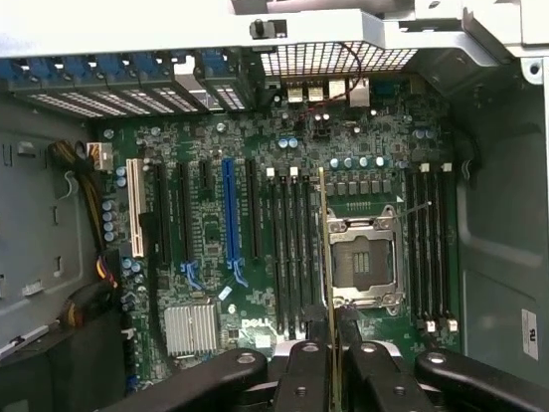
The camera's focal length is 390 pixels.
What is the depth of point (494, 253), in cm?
30.5
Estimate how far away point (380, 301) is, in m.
0.360
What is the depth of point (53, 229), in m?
0.291
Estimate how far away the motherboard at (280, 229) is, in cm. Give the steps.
True size ≈ 31.4 cm
Edges: (114, 248), (455, 210)
Size in pixels = √((455 − 114)² + (248 − 210)²) = 343 px
Distance = focal length × true size ÷ size in pixels = 390 × 31.4 ÷ 343 = 35.7 cm
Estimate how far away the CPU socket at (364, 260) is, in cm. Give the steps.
True size ≈ 8.2 cm
Edges: (364, 218), (366, 307)
Size in pixels = √((366 − 364)² + (307 − 218)²) = 89 px
Distance = focal length × true size ÷ size in pixels = 390 × 8.2 ÷ 89 = 35.9 cm
